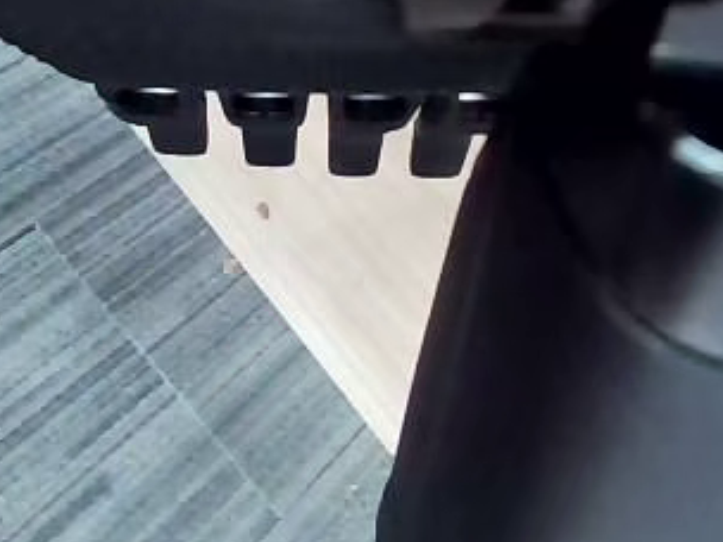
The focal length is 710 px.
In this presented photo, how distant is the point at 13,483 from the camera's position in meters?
0.517

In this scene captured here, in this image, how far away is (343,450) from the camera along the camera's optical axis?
2.118 feet

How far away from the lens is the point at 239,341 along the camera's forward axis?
615 mm

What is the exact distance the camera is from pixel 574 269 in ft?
0.165

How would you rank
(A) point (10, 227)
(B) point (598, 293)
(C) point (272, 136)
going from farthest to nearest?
1. (A) point (10, 227)
2. (C) point (272, 136)
3. (B) point (598, 293)

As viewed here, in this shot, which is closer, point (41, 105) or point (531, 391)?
point (531, 391)

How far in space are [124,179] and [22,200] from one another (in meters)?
0.083

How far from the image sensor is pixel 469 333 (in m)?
0.062

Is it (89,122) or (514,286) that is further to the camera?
(89,122)

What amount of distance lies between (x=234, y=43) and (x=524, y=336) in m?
0.035

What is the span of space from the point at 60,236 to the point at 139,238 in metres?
0.062

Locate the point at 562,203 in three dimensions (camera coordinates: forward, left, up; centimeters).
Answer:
(5.2, -1.4, 0.5)

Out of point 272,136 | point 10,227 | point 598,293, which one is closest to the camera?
point 598,293

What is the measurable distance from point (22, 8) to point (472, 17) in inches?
1.46

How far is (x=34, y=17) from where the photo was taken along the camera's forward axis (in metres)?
0.059

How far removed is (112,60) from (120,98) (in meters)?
0.032

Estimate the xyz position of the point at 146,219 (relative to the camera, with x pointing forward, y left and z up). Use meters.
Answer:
(0.592, 0.184, 0.045)

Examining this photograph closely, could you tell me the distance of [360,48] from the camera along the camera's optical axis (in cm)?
6.2

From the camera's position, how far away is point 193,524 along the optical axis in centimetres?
57.5

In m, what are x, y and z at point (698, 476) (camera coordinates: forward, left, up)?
(0.050, -0.022, -0.014)

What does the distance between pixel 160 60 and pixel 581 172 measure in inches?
1.62

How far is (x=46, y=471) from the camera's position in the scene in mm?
529

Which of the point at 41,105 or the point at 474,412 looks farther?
the point at 41,105
